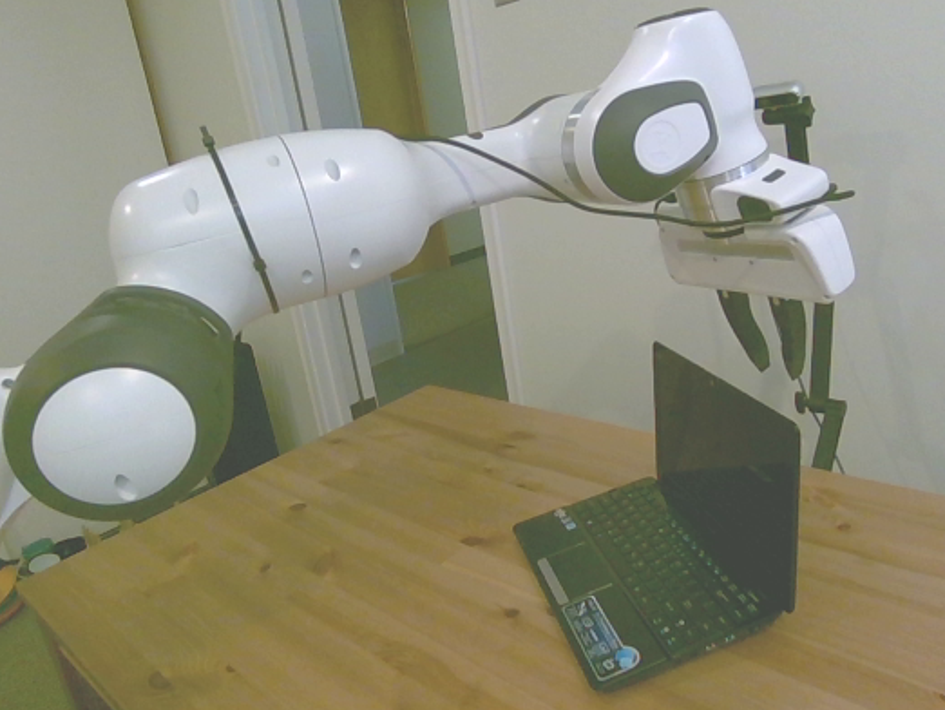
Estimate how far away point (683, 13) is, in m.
0.541
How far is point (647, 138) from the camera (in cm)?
51.9
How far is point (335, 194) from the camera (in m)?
0.421
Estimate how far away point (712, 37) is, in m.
0.547
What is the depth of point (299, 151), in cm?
42.4
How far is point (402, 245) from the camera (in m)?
0.457
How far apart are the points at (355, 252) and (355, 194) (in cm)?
3.5
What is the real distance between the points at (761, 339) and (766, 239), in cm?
14.3
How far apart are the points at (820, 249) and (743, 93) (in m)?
0.139
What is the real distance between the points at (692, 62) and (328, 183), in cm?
29.7
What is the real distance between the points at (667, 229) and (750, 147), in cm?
13.7
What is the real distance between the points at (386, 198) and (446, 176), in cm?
13.9
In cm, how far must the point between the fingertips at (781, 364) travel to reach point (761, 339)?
3.2
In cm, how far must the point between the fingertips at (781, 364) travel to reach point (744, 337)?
4.3
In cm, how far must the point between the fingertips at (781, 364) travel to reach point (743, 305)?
7.0
